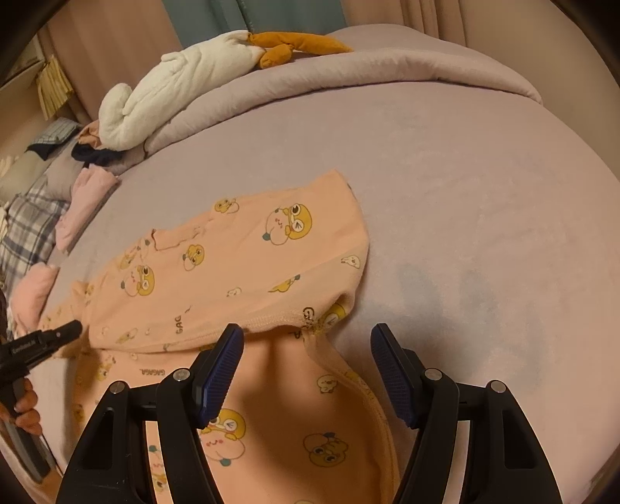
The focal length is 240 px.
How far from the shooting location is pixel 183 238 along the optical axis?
0.776 ft

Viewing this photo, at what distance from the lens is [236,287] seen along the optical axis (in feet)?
0.602

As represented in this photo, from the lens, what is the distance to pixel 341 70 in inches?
14.13

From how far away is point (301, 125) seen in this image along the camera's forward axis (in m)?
0.325

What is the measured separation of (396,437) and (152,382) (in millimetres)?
193

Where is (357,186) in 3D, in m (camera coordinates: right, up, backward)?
(0.046, 0.077, -0.219)

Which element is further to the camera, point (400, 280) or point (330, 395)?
point (400, 280)

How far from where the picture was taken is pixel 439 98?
0.301 m

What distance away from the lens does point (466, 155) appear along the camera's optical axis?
211 mm

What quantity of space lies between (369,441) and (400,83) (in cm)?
56.7

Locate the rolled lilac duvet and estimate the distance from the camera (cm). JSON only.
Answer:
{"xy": [387, 73], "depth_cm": 35.4}

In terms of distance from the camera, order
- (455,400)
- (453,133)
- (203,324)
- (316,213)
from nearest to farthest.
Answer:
(455,400), (203,324), (316,213), (453,133)

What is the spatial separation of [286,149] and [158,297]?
24.0 centimetres

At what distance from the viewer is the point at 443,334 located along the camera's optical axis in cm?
13.1

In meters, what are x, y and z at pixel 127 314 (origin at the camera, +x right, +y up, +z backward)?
(-0.201, -0.053, -0.203)

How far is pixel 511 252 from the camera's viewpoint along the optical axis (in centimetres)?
14.2

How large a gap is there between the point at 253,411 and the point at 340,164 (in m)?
0.245

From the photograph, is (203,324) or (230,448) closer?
(230,448)
